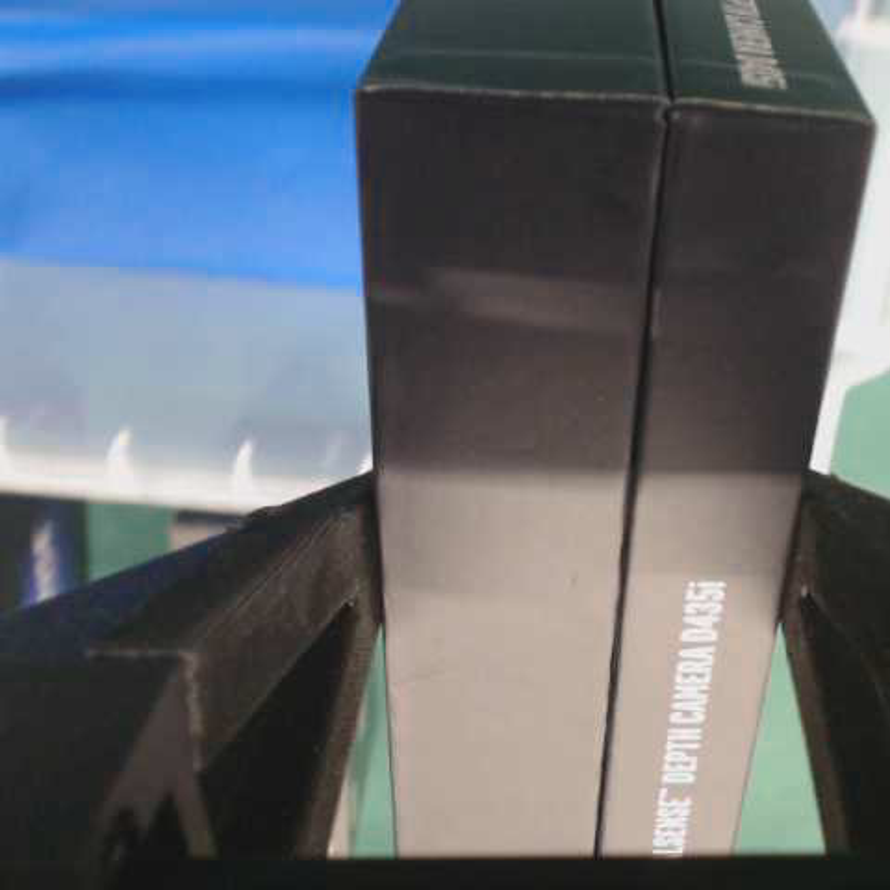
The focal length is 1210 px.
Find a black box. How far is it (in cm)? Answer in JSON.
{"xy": [512, 115], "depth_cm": 10.6}
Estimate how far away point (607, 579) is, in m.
0.14
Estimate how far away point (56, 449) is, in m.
0.32
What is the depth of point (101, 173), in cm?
38.6
